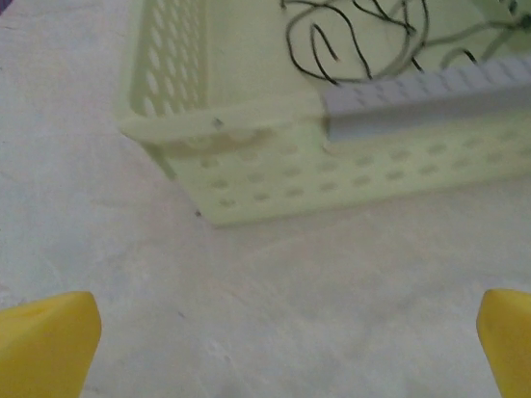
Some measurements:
How far do you have to raise or lower the gripper, in its own frame, to point straight at the grey strip located at (x=454, y=91)? It's 4.5 cm up.
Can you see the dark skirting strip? nope
